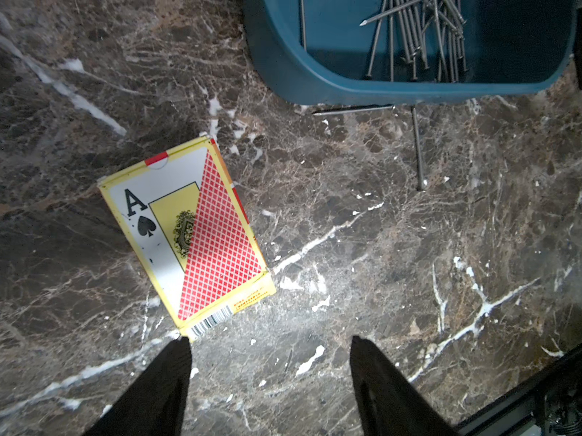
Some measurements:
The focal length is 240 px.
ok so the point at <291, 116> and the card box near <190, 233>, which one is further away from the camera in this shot My answer is the point at <291, 116>.
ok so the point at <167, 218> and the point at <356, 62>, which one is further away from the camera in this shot My answer is the point at <356, 62>.
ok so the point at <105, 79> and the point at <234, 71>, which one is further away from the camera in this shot My answer is the point at <234, 71>.
